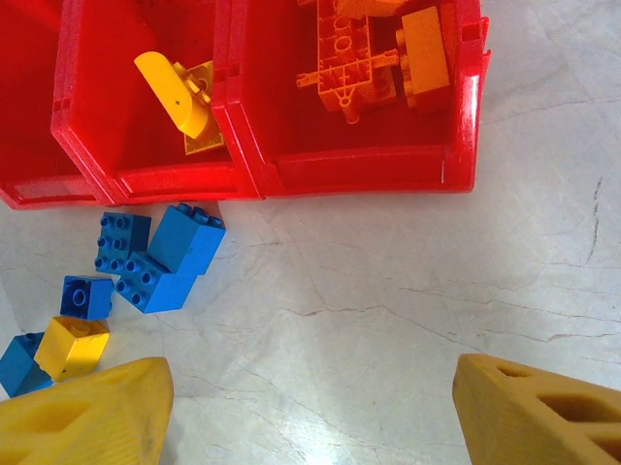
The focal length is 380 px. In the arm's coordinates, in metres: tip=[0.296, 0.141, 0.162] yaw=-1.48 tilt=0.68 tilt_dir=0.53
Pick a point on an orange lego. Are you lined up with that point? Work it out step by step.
Orange lego: pixel (419, 39)
Going straight down, the gripper lands at: (392, 323)
Error right in the image ~ 0.027 m
Error up in the image ~ 0.157 m
Image right, in the arm's axes = (cos(yaw), sin(yaw)) = (cos(-1.48), sin(-1.48)) = (0.091, -0.996)
Image up, in the arm's axes = (-sin(yaw), cos(yaw)) = (0.996, 0.091)
Move = error right * image right + error up * image up = 0.027 * (0.091, -0.996) + 0.157 * (0.996, 0.091) = (0.159, -0.013) m
Goal = tip + move = (0.296, 0.141) + (0.159, -0.013) = (0.455, 0.128) m
Length of the move = sqrt(0.159**2 + (-0.013)**2) = 0.160 m
Lined up (within 0.02 m)? 0.160 >= 0.02, so no
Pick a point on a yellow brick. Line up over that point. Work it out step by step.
Yellow brick: pixel (74, 343)
Going straight down, the gripper lands at: (392, 323)
Error right in the image ~ -0.232 m
Error up in the image ~ -0.017 m
Image right, in the arm's axes = (cos(yaw), sin(yaw)) = (cos(-1.48), sin(-1.48)) = (0.091, -0.996)
Image up, in the arm's axes = (-sin(yaw), cos(yaw)) = (0.996, 0.091)
Move = error right * image right + error up * image up = -0.232 * (0.091, -0.996) + (-0.017) * (0.996, 0.091) = (-0.038, 0.230) m
Goal = tip + move = (0.296, 0.141) + (-0.038, 0.230) = (0.258, 0.371) m
Length of the move = sqrt((-0.038)**2 + 0.230**2) = 0.233 m
Already lined up (within 0.02 m)? 0.233 >= 0.02, so no
